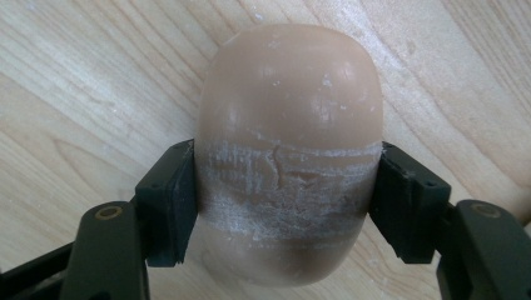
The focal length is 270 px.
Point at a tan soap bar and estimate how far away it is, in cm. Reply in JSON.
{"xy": [288, 155], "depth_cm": 6.0}
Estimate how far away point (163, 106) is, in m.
0.099
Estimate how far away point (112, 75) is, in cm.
9.6
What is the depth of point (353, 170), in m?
0.064
